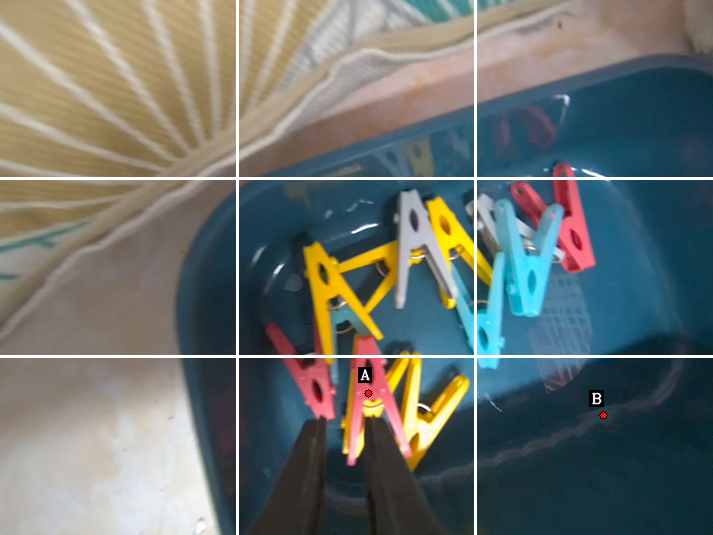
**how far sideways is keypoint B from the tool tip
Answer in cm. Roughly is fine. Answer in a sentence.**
The off-center distance of keypoint B from the gripper centerline is 14 cm right.

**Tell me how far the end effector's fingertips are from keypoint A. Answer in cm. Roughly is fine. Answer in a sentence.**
The gap from the gripper tips to keypoint A is around 5 cm.

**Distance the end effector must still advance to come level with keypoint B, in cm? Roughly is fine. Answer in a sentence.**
For the fingertips to be even with keypoint B, the arm must advance 5 cm.

